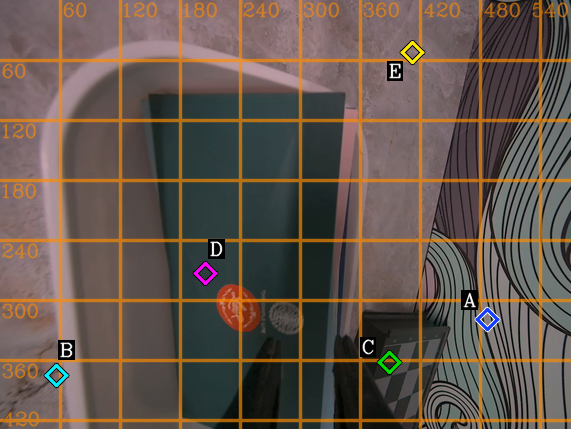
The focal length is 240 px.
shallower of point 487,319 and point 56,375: Point 56,375
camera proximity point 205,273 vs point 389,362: Point 205,273
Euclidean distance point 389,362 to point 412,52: 0.34 metres
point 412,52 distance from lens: 0.26 metres
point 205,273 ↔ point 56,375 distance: 0.11 metres
